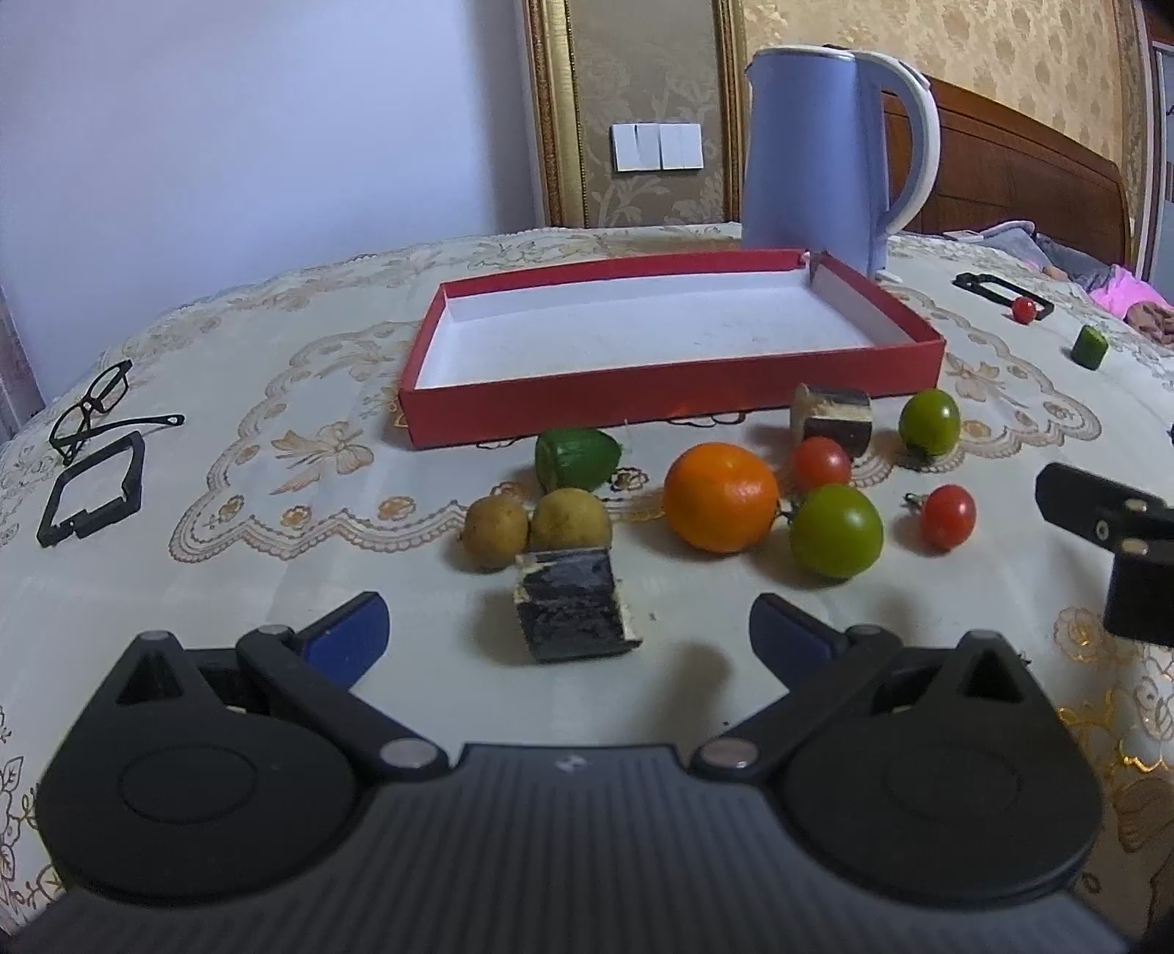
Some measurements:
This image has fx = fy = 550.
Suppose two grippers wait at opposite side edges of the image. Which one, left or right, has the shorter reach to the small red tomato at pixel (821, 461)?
Right.
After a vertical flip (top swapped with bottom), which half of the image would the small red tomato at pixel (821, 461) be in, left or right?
Right.
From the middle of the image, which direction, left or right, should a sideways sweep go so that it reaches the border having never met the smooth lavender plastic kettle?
Left.
